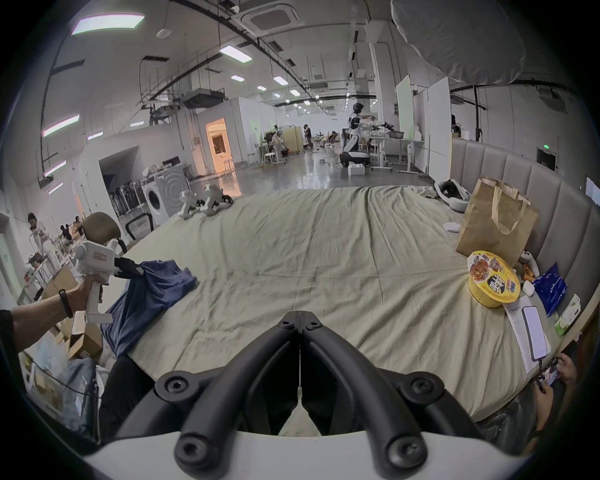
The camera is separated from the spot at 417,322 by 29 cm.
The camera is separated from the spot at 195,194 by 110 cm.
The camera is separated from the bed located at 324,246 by 56 cm.
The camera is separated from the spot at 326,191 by 102 cm.
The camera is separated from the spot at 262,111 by 609 cm.
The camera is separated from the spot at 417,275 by 39 cm.
